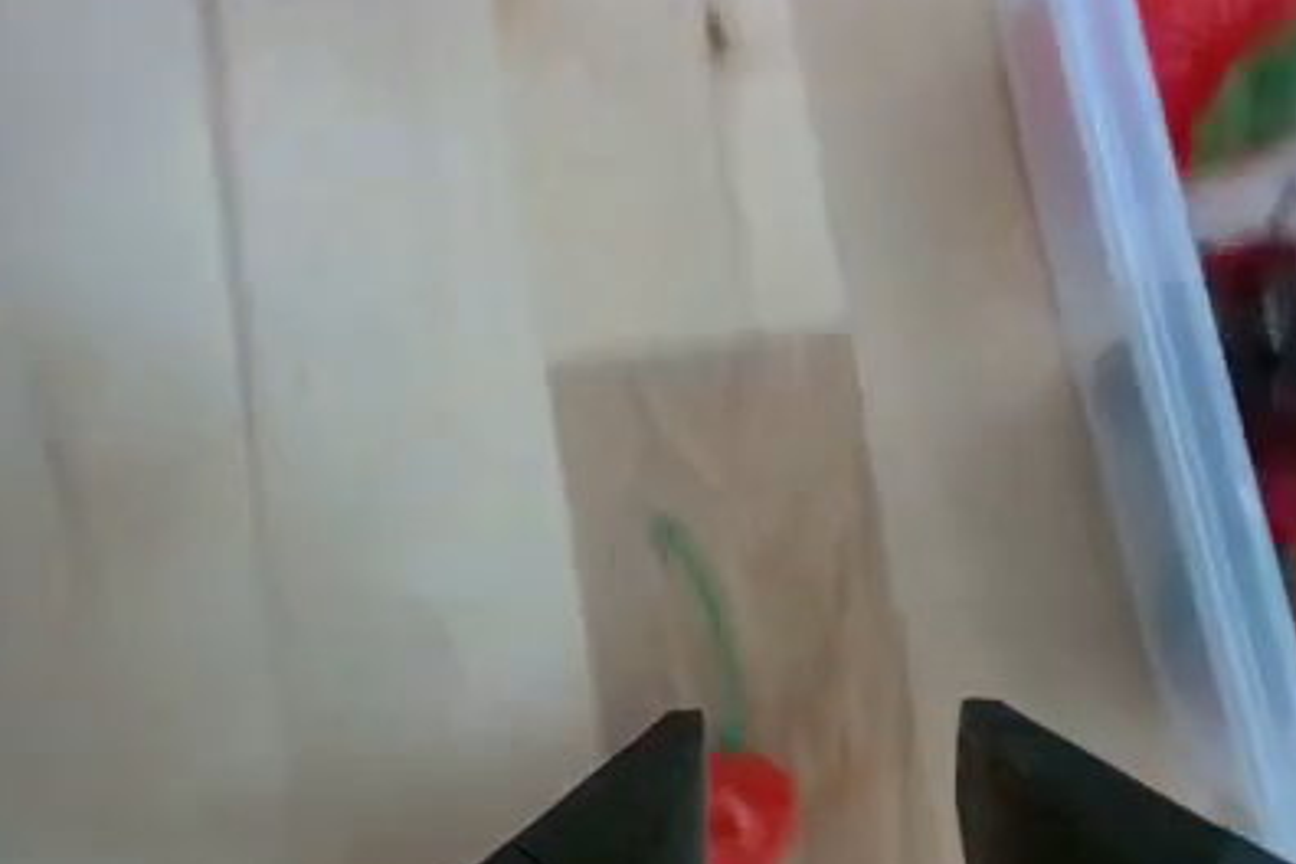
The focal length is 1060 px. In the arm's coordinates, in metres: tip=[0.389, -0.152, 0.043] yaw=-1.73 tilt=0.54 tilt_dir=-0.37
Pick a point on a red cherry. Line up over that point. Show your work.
Red cherry: at (744, 816)
Spot straight below the gripper: (774, 753)
Offset right in the image ≈ -0.005 m
Offset up in the image ≈ -0.009 m
Image right, in the arm's axes = (cos(yaw), sin(yaw)) = (cos(-1.73), sin(-1.73)) = (-0.159, -0.987)
Image up, in the arm's axes = (-sin(yaw), cos(yaw)) = (0.987, -0.159)
Move = offset right × image right + offset up × image up = -0.005 × (-0.159, -0.987) + (-0.009) × (0.987, -0.159) = (-0.008, 0.006) m
New position = tip + move = (0.389, -0.152) + (-0.008, 0.006) = (0.381, -0.146) m
Distance to move = √((-0.008)² + 0.006²) = 0.010 m
Lined up already (within 0.02 m)? 0.010 < 0.02, so yes
